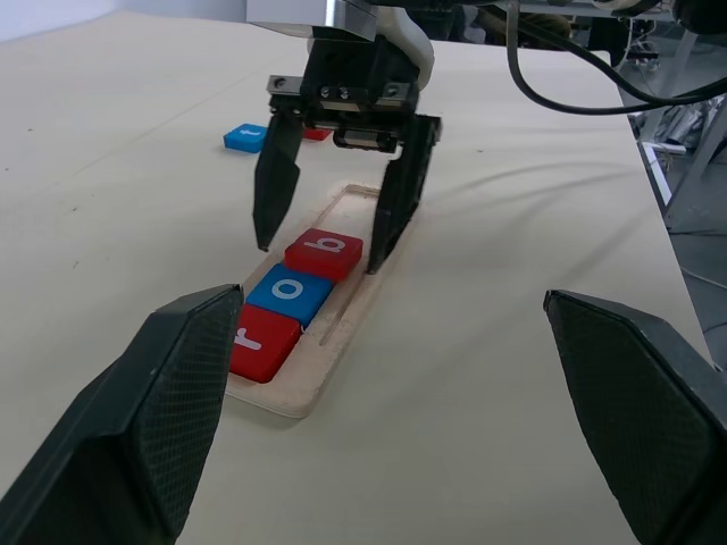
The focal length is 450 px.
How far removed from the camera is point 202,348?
77 millimetres

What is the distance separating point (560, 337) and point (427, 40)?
0.556 feet

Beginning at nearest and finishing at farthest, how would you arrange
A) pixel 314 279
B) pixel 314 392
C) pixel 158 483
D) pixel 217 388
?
1. pixel 158 483
2. pixel 217 388
3. pixel 314 392
4. pixel 314 279

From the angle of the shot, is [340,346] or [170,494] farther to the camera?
[340,346]

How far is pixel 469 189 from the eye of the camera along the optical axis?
291 mm

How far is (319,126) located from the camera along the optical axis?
0.734 feet

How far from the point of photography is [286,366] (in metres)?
0.168

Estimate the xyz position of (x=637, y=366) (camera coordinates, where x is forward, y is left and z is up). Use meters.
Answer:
(0.069, -0.043, -0.014)

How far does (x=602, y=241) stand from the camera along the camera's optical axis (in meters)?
0.254

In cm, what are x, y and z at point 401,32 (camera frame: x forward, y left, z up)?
(19.4, -1.7, 10.7)

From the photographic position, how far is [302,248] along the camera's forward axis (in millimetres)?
210

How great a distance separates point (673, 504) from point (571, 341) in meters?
0.034

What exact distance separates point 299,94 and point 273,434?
0.146m

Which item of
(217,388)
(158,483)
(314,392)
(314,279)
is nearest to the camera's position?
(158,483)

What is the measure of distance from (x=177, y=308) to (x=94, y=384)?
0.063ft

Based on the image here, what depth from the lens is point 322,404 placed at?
163 millimetres

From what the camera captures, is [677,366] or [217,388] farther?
[217,388]

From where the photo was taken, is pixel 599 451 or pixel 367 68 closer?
pixel 599 451

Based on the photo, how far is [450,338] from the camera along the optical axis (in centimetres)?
18.9

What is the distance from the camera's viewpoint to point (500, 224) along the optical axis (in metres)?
0.259

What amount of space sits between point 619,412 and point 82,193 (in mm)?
314

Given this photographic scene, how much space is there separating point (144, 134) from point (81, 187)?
0.091m

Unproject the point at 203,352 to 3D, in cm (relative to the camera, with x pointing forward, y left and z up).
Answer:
(7.8, 2.7, -1.3)
